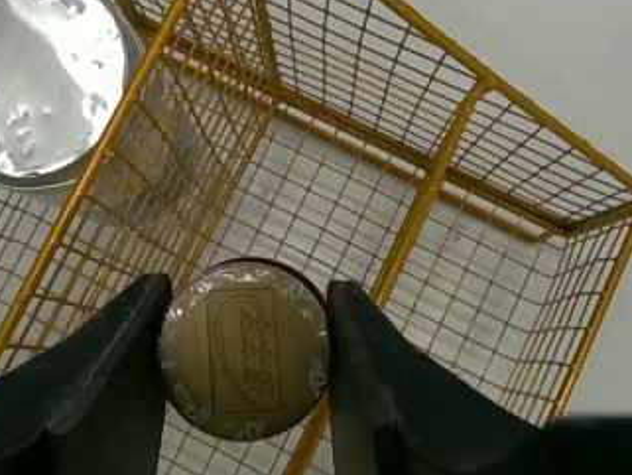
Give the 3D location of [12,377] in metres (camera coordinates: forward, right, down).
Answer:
(0.093, -0.037, 0.017)

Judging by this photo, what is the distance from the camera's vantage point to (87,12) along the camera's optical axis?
0.196 metres

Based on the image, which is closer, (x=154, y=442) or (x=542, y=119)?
(x=154, y=442)

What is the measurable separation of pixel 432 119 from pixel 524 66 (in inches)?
2.30

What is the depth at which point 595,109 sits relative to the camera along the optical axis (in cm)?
39.1

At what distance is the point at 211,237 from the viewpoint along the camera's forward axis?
0.372 m

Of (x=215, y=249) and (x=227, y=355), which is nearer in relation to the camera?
(x=227, y=355)

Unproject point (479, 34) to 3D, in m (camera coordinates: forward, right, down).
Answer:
(0.395, 0.084, -0.104)

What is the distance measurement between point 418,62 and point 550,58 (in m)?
0.068

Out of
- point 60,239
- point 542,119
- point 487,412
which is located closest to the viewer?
point 487,412

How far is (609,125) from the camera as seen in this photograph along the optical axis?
39.0 cm

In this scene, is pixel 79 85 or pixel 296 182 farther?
pixel 296 182

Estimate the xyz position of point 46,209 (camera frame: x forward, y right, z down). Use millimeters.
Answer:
(374, -133, -14)

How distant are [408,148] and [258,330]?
9.46 inches

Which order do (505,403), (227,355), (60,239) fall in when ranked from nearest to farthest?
(227,355), (60,239), (505,403)

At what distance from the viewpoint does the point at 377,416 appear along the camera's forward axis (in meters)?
0.084

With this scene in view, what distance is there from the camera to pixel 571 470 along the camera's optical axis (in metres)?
0.037

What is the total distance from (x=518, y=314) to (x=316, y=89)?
5.78 inches

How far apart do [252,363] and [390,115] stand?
11.06 inches

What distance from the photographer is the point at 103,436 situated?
0.092 metres

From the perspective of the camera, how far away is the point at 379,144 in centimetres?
34.6

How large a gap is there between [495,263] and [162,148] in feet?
0.667

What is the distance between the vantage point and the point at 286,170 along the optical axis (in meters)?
0.380
